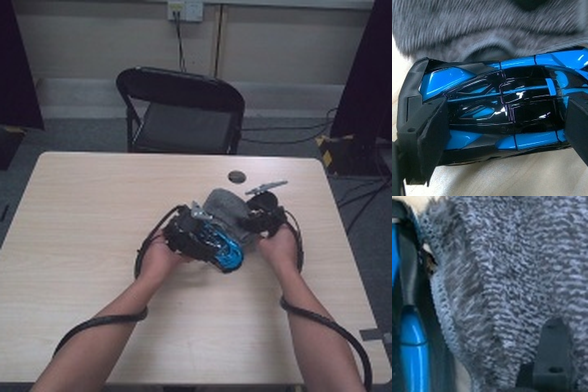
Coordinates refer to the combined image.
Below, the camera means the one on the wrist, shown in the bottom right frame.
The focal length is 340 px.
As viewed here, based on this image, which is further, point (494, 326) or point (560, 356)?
point (494, 326)

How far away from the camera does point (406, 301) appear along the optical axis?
13.4cm

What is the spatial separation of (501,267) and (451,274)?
0.02 metres

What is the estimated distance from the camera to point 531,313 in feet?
0.31

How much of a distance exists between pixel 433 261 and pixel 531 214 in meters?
0.06

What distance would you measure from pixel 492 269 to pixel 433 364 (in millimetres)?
45

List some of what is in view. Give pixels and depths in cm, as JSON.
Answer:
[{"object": "grey fluffy cloth", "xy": [577, 237], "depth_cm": 9.4}]

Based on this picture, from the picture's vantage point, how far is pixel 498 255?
103 millimetres

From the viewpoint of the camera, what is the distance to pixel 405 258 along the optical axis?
0.14 metres

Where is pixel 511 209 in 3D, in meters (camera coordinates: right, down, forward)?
(0.007, -0.026, 0.109)

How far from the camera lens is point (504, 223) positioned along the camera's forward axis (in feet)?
0.35

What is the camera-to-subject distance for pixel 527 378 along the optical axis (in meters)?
0.08

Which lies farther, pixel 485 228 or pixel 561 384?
pixel 485 228

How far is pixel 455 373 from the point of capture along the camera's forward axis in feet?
0.43

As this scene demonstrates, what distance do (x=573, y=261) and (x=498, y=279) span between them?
0.072 feet

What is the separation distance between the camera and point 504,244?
0.342 ft

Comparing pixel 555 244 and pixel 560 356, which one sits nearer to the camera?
pixel 560 356

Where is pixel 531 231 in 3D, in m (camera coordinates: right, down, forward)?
(0.013, -0.018, 0.102)
